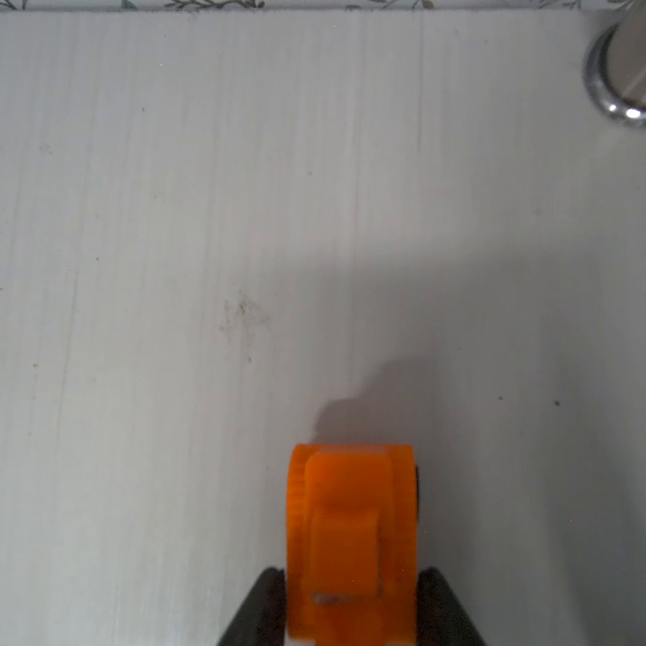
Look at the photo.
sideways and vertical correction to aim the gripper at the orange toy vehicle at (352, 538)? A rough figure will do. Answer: right by 0.00 metres, up by 0.03 metres
